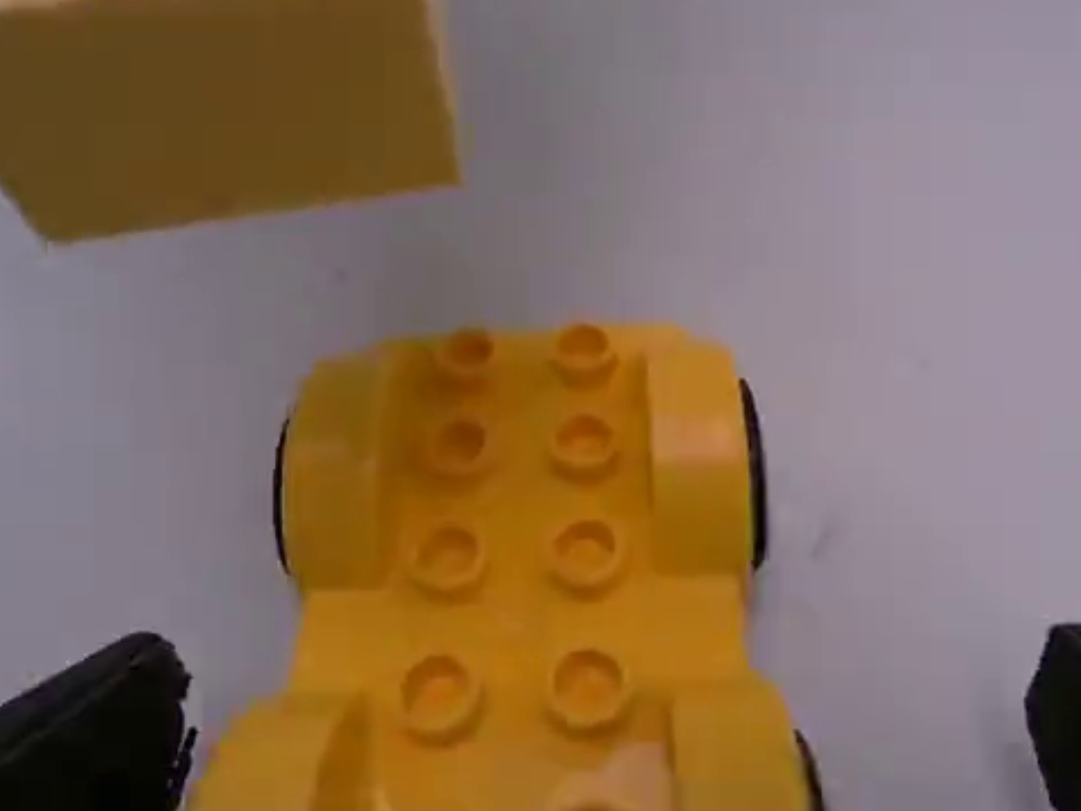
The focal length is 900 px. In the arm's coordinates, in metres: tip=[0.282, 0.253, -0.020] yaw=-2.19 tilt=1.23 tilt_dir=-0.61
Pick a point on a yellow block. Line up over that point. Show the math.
Yellow block: pixel (524, 705)
Spot straight below the gripper: (612, 679)
Gap right in the image ≈ -0.009 m
Gap up in the image ≈ -0.003 m
Image right, in the arm's axes = (cos(yaw), sin(yaw)) = (cos(-2.19), sin(-2.19)) = (-0.580, -0.814)
Image up, in the arm's axes = (-sin(yaw), cos(yaw)) = (0.814, -0.580)
Move = gap right × image right + gap up × image up = -0.009 × (-0.580, -0.814) + (-0.003) × (0.814, -0.580) = (0.003, 0.009) m
New position = tip + move = (0.282, 0.253) + (0.003, 0.009) = (0.285, 0.262) m
Length of the move = √(0.003² + 0.009²) = 0.009 m
Already lined up (within 0.02 m)? 0.009 < 0.02, so yes
